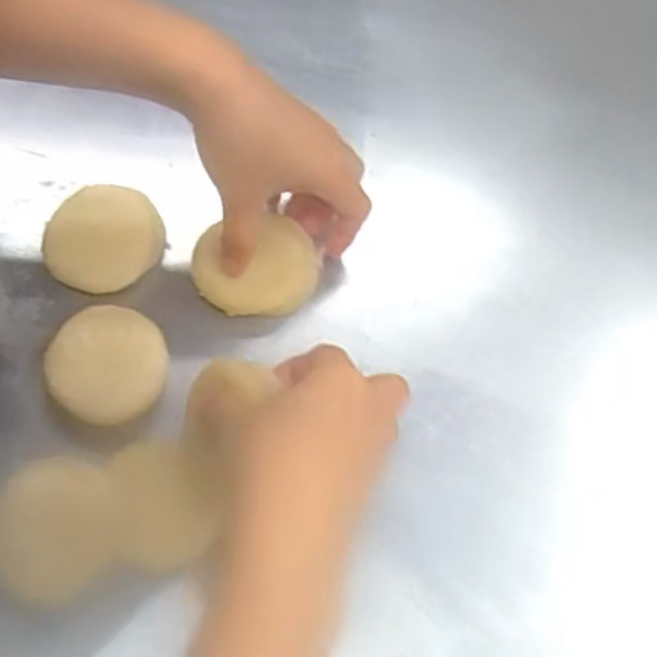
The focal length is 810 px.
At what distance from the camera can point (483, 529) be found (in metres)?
0.435

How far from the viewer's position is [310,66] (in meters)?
0.534

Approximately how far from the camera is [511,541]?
1.431 feet

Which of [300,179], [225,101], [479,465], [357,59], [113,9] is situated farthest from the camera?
[357,59]

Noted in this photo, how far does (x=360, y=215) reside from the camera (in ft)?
1.446

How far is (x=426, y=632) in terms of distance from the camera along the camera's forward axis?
0.413 metres

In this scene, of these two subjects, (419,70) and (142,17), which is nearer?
(142,17)

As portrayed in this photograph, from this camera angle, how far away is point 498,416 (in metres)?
0.458

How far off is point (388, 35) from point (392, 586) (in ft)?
1.135

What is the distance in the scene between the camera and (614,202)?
54.4 cm

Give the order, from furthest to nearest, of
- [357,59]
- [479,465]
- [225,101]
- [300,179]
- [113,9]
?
[357,59] > [479,465] > [300,179] > [225,101] > [113,9]

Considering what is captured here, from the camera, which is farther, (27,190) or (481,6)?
(481,6)

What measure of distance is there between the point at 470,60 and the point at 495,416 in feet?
0.788

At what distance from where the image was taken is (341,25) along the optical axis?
536 mm

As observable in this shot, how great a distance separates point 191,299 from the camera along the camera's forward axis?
0.456 m

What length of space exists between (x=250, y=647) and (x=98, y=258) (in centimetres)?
23.7

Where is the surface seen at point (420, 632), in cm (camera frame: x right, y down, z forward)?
(4.3, 14.6, 41.2)

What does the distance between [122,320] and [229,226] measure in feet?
0.254

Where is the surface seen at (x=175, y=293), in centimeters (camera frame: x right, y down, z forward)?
(-8.8, -2.0, 45.5)

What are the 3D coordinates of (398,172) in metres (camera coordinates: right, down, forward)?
(0.045, -0.104, 0.535)

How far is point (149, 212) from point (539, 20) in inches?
11.51

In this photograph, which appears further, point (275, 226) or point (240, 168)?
point (275, 226)

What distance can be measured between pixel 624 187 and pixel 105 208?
33.4 centimetres
